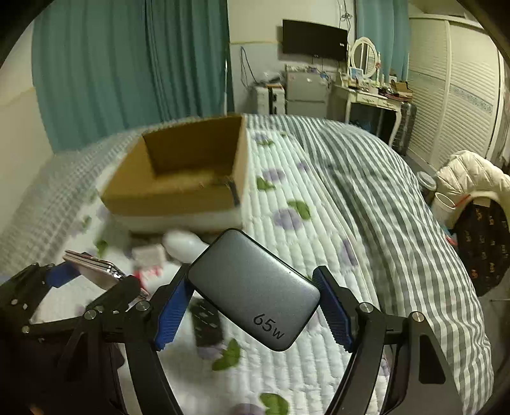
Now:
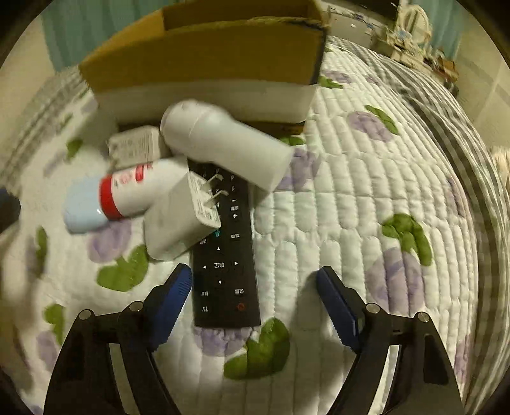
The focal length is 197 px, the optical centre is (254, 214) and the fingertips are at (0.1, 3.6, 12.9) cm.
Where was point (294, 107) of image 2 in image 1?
[229, 221]
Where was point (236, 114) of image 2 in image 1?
[201, 231]
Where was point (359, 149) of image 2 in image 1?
[275, 241]
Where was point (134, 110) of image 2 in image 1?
[142, 229]
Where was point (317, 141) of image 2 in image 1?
[252, 237]
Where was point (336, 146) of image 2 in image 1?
[262, 240]
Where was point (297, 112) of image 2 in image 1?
[231, 223]
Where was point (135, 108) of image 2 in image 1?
[141, 226]
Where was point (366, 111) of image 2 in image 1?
[287, 207]
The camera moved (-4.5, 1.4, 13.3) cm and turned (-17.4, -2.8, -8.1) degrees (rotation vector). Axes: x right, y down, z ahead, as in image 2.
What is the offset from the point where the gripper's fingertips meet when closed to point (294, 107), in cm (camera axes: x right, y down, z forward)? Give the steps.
In image 1: (229, 221)
Lens distortion: too large to triangulate
Depth: about 13.8 cm
Right of the camera: about 3.2 cm
Down from the camera: about -8.5 cm
From the fingertips = (right, down, depth) - fingertips = (3.2, -8.5, 13.8) - (0.1, 3.6, 12.9) = (3.1, -12.1, 0.9) cm
If I closed now, would that point be between the fingertips? no
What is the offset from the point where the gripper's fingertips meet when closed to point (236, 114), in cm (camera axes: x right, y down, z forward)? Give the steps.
In image 1: (201, 231)
Lens distortion: too large to triangulate
Depth: about 14.9 cm
Right of the camera: about -1.5 cm
Down from the camera: about -8.3 cm
From the fingertips = (right, down, depth) - fingertips = (-1.5, -8.3, 14.9) - (0.1, 3.6, 12.9) = (-1.6, -11.9, 2.0) cm
If I closed now, would that point be between the fingertips? no
